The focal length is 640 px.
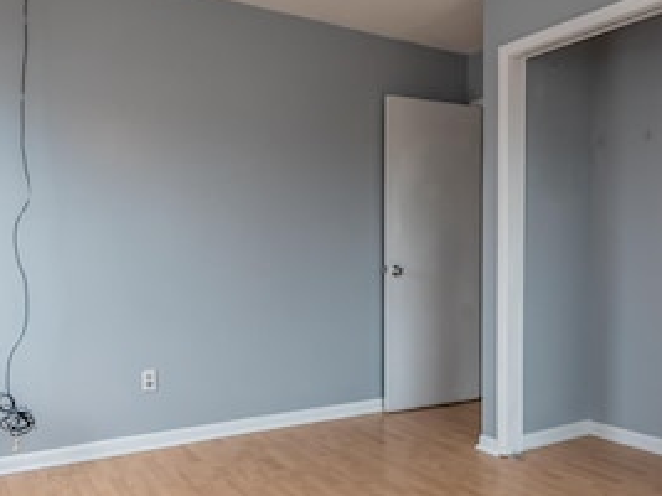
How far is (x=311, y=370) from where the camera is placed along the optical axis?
3.92 meters

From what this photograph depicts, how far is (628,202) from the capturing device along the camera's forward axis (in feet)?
11.3

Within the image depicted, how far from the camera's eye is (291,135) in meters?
3.88

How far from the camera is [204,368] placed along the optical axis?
3566 mm

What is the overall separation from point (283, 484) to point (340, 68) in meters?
2.52

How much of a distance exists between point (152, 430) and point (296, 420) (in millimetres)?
865

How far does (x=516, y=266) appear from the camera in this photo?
10.6ft

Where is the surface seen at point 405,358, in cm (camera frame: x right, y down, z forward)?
(50, 74, 418)

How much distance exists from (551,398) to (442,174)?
1.67 m

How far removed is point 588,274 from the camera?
356 cm

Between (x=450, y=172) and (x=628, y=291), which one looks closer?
(x=628, y=291)

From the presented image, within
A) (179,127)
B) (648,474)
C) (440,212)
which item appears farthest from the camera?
(440,212)

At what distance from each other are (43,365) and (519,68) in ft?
9.13

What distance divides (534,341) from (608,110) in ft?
4.42

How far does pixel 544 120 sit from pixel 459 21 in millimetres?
951

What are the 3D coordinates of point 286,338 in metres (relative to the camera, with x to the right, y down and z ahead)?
(-0.26, 0.55, 3.83)

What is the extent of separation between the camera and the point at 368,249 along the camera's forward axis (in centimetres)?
415

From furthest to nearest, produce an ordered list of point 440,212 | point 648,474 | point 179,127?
point 440,212 > point 179,127 > point 648,474

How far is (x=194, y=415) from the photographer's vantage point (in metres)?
3.52

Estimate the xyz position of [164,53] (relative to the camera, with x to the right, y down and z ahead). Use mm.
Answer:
(-877, -1027, 3481)

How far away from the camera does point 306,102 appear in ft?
12.9

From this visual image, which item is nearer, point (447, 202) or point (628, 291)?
point (628, 291)

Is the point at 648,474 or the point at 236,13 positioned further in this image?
the point at 236,13
